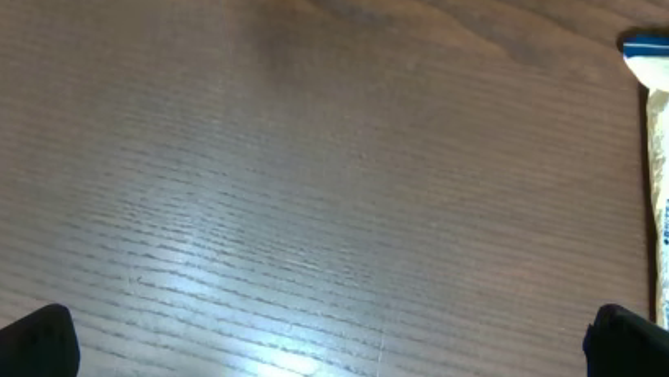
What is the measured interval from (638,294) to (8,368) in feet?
0.907

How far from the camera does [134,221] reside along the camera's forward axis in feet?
0.809

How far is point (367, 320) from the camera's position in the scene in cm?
26.3

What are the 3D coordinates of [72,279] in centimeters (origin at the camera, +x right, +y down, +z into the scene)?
(-12.4, 4.3, 25.1)

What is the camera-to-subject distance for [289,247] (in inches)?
9.97

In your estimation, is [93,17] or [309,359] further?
[309,359]

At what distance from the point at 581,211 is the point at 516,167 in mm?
40

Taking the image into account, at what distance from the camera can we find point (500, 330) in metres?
0.268

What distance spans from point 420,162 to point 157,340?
0.152 meters

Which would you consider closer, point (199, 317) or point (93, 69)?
point (93, 69)

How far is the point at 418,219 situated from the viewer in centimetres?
25.4

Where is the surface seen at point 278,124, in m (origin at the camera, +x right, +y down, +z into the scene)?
(-0.026, -0.029, 0.241)

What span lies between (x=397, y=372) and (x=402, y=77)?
5.70 inches

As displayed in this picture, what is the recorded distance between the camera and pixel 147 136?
0.239m

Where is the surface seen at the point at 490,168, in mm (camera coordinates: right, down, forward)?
(73, -10, 251)

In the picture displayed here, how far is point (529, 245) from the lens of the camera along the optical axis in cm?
26.0

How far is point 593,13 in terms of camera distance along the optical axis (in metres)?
0.239

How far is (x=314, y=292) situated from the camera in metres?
0.259

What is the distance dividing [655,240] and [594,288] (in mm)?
37

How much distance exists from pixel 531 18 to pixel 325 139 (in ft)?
0.358
